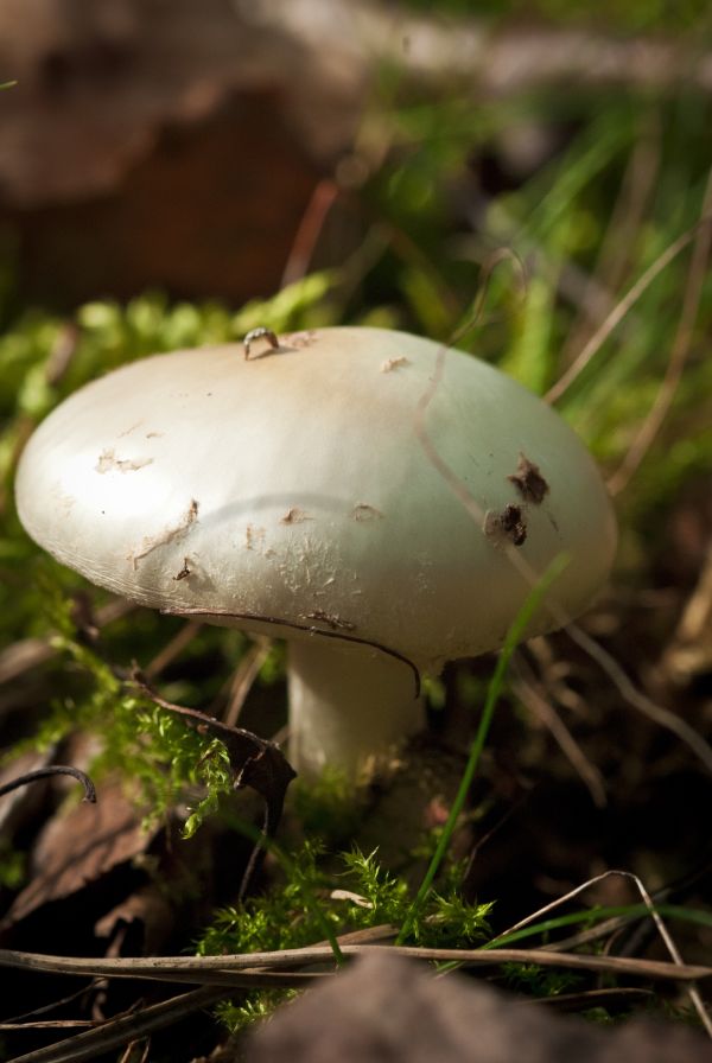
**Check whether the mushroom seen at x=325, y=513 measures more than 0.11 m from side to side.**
No

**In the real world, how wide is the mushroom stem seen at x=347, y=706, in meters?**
0.016 m

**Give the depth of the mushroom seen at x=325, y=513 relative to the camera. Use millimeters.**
147 mm

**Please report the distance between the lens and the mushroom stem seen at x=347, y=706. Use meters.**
0.180 m

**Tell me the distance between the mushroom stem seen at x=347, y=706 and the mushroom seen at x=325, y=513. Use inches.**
1.6 in

